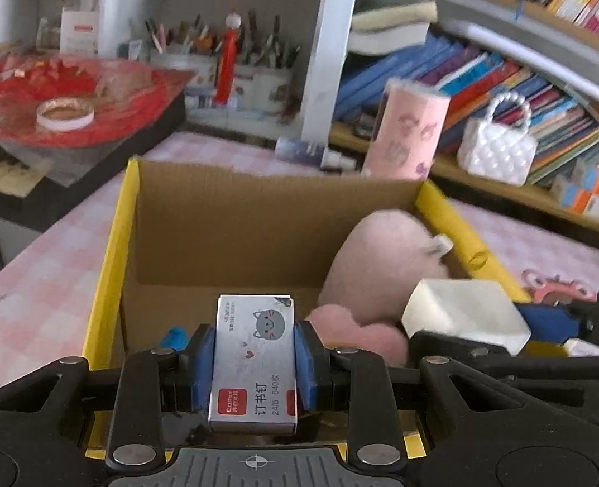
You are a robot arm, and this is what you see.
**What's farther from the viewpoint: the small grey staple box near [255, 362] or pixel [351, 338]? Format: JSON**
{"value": "pixel [351, 338]"}

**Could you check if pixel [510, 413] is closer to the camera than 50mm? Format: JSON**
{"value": false}

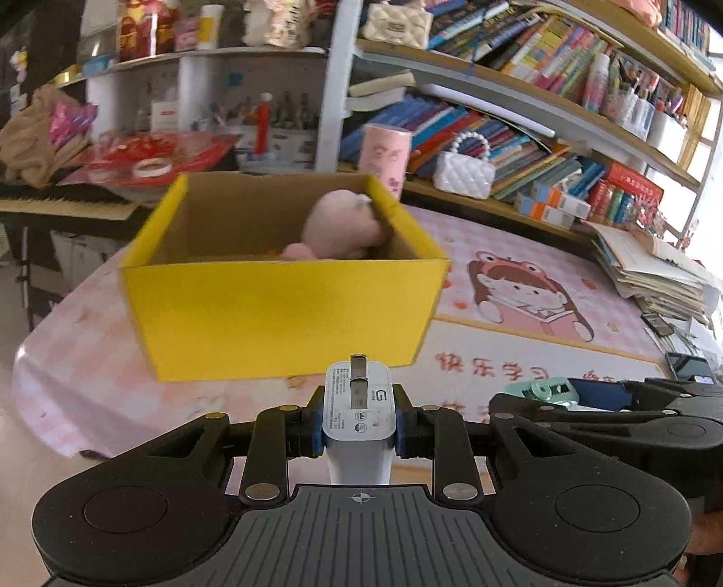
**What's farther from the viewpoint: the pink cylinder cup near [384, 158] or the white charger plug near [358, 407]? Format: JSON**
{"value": "pink cylinder cup"}

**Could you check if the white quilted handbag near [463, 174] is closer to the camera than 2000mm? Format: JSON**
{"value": true}

